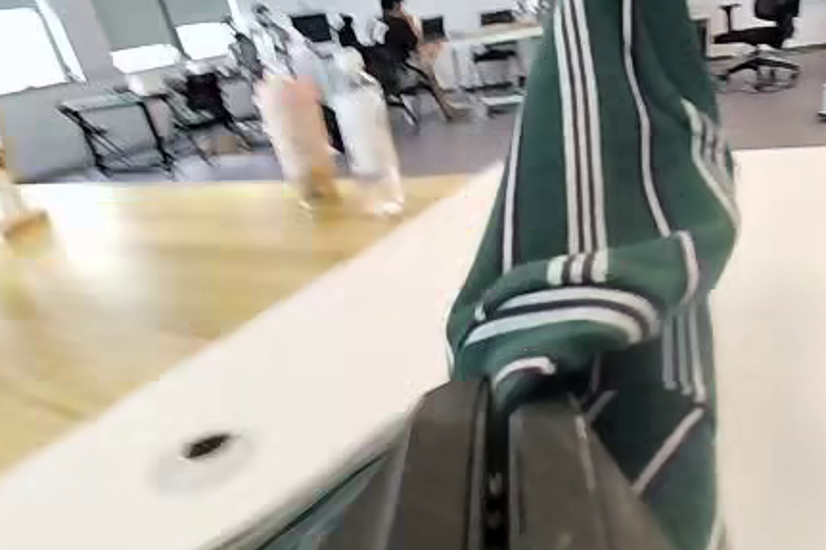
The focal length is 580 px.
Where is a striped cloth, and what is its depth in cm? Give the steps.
Pixel: (612, 230)
Edge pixels: (489, 224), (737, 230)
Apparent span = √((737 − 489)² + (230 − 224)²) = 248 px
Physical span ≈ 5.2 cm
Distance = focal length × physical span / apparent span = 580 × 5.2 / 248 = 12.2 cm
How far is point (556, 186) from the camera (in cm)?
12.0
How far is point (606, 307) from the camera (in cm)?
10.4
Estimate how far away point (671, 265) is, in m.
0.11
